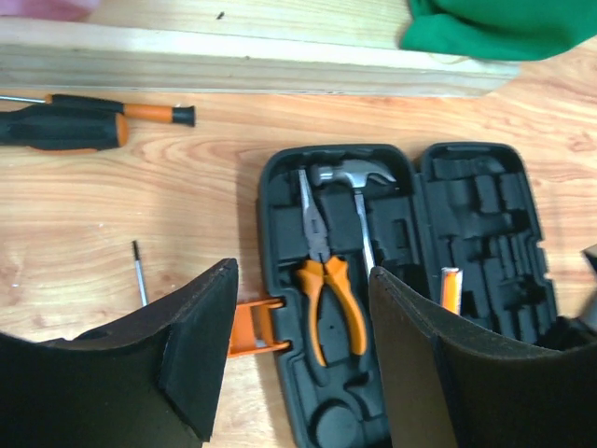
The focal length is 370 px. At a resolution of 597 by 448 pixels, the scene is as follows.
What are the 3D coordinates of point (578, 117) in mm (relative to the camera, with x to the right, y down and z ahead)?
(379, -152, 496)

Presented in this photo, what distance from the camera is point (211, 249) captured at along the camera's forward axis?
27.1 cm

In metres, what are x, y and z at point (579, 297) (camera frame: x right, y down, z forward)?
(0.338, 0.086, 0.442)

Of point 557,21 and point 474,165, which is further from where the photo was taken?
point 474,165

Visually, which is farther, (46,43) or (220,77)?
(220,77)

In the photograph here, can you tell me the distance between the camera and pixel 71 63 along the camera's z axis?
21.9 centimetres

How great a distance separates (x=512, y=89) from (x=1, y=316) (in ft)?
1.780

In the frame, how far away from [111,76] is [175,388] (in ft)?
0.764

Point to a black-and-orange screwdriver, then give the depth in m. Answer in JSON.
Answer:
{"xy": [65, 126], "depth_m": 0.218}

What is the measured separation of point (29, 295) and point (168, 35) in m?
0.184

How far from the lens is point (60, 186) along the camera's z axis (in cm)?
23.7

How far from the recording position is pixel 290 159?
276mm

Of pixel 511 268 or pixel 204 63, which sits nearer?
pixel 204 63

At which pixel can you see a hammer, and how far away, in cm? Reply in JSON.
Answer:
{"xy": [354, 177], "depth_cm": 30.0}

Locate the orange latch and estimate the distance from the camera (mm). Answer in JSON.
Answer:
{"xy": [255, 327], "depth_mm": 270}

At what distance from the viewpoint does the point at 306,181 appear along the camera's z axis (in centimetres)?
28.8

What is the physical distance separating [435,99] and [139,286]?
33.8 cm

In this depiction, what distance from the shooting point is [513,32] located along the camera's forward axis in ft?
1.083

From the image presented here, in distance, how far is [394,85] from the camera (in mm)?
338

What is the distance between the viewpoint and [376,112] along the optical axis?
35.2cm
